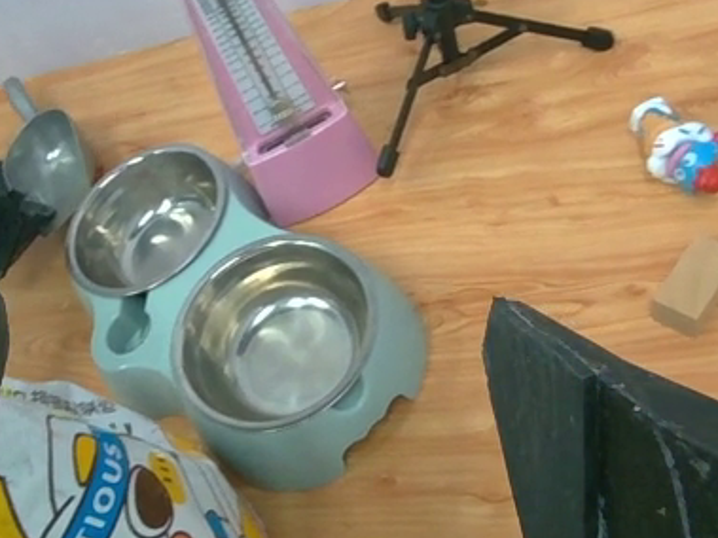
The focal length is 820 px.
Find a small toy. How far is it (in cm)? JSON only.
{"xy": [681, 143], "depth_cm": 48.1}
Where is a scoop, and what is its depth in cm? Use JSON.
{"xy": [44, 161], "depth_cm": 71.7}
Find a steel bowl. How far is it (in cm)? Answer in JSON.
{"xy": [144, 222], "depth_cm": 62.5}
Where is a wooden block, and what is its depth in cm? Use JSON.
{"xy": [692, 288], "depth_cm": 44.1}
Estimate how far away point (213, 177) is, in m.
0.589
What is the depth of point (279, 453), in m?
0.463
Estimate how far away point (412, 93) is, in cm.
57.6
